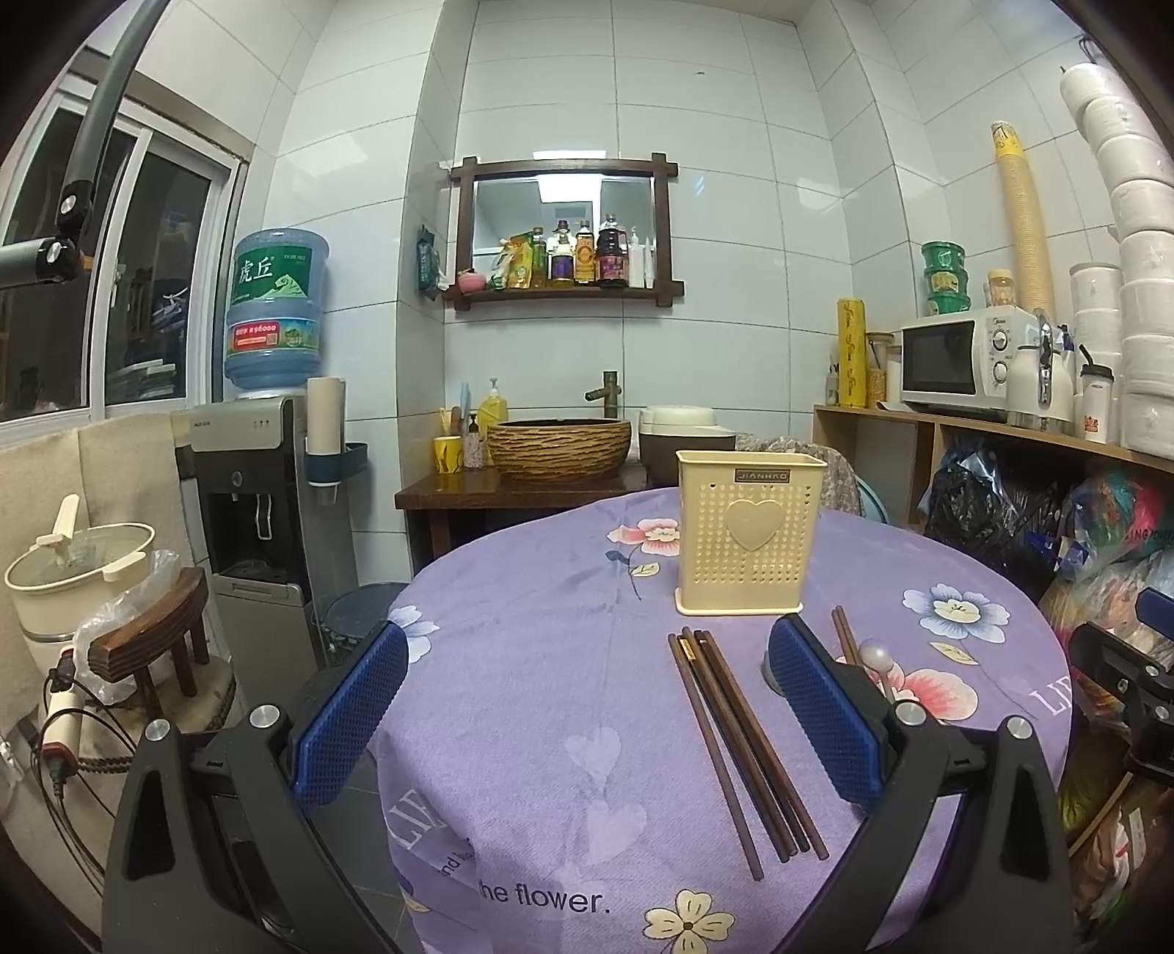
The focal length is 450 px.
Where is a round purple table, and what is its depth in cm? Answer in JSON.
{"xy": [557, 704], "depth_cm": 29.8}
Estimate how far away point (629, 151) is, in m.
1.262
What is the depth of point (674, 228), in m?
1.331
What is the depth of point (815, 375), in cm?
144.2
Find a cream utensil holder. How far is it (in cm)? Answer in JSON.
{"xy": [748, 531], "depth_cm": 40.2}
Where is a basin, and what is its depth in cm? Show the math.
Location: (557, 448)
Opposite edges: (488, 454), (628, 448)
Size in pixels = √((628 − 488)² + (454 − 448)²) = 140 px
Actual size ≈ 35.5 cm
Distance = focal length × actual size ÷ size in pixels = 450 × 35.5 ÷ 140 = 114.1 cm
